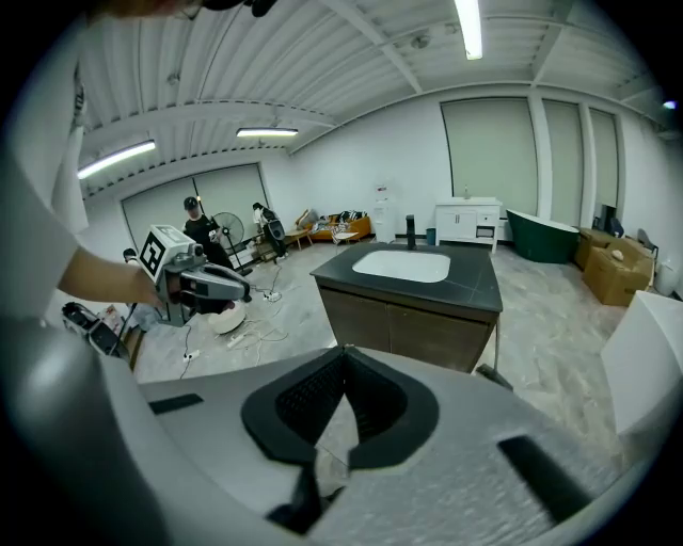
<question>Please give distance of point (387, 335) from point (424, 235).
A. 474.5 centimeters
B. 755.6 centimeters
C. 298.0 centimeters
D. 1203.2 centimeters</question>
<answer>C. 298.0 centimeters</answer>
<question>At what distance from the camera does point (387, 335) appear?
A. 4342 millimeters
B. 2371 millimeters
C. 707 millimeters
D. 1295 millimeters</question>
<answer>C. 707 millimeters</answer>
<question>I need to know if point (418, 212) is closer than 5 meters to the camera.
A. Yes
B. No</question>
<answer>A. Yes</answer>
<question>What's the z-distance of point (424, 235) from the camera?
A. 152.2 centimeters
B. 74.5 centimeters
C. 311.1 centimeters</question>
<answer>C. 311.1 centimeters</answer>
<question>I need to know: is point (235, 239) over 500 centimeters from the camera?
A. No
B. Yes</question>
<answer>A. No</answer>
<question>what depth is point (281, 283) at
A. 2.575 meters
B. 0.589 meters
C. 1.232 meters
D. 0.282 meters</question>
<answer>A. 2.575 meters</answer>
